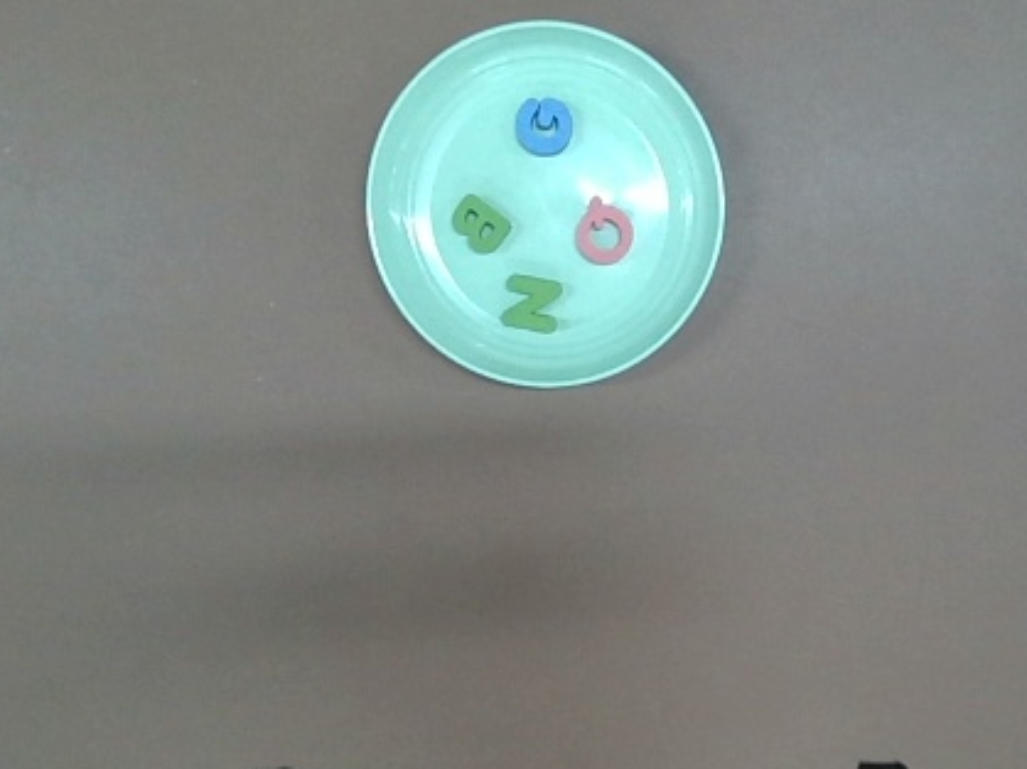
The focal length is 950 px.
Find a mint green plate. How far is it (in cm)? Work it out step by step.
Pixel: (647, 138)
Opposite edges: (544, 20), (544, 386)
Size in pixels = 386 - 20 = 366 px
Actual size ≈ 19.9 cm
Depth = focal length × actual size / size in pixels = 950 × 19.9 / 366 = 51.7 cm
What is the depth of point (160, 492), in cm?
57.7
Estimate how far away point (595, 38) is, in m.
0.512
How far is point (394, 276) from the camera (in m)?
0.536
